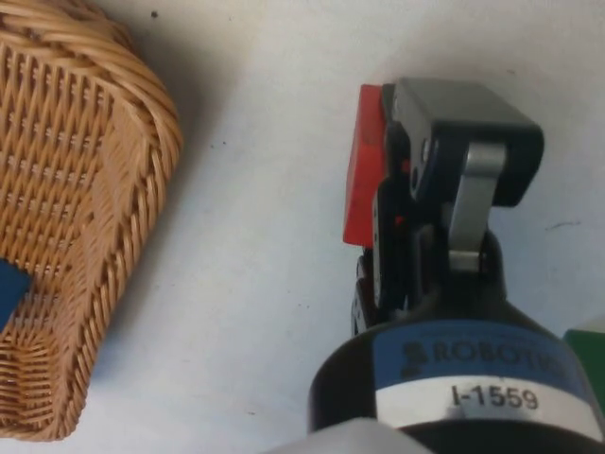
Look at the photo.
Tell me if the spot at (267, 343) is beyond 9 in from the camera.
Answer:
yes
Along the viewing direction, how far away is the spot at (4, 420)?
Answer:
approximately 0.360 m
